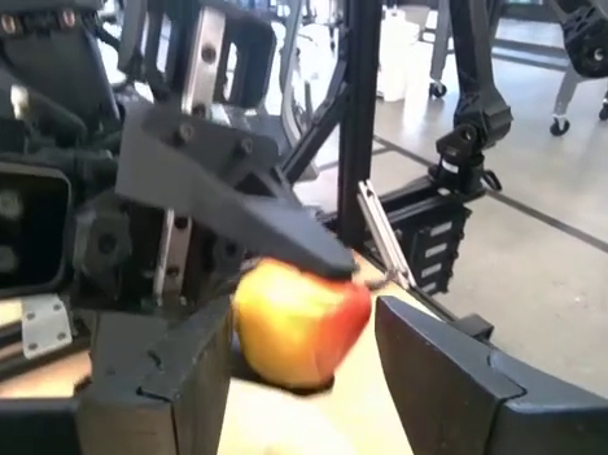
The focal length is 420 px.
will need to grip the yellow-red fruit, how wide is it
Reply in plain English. 28 millimeters wide.
